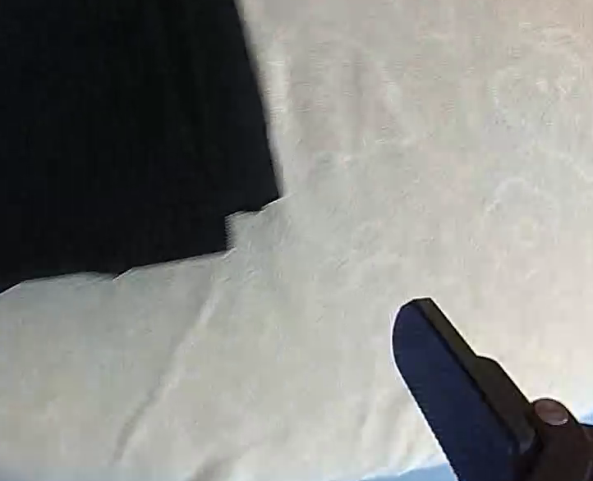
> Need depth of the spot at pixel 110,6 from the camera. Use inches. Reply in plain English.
The camera is separated from the spot at pixel 110,6 by 6.1 in.
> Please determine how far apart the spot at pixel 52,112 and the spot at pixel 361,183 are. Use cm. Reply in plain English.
Straight-line distance, the spot at pixel 52,112 to the spot at pixel 361,183: 13.7 cm.
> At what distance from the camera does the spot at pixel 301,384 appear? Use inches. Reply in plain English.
The distance between the lens and the spot at pixel 301,384 is 9.1 in.
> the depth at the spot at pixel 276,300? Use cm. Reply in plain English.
In this image, the depth of the spot at pixel 276,300 is roughly 22.9 cm.
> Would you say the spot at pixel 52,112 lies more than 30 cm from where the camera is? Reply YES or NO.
NO.
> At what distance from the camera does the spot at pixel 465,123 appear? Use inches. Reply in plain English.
Relative to the camera, the spot at pixel 465,123 sits at a depth of 9.1 in.
